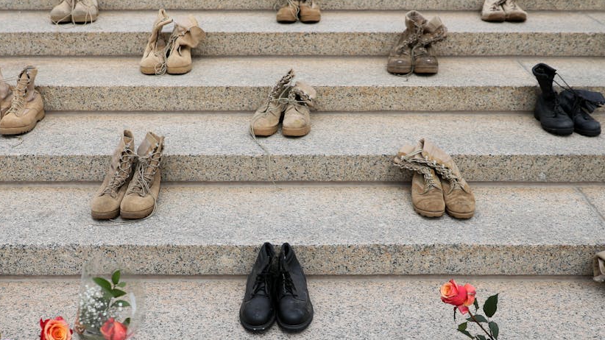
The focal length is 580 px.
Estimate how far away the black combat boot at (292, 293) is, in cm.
253.3
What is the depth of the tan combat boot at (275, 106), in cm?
335.4
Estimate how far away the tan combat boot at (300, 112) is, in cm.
335.0
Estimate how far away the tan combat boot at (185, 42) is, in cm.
378.5
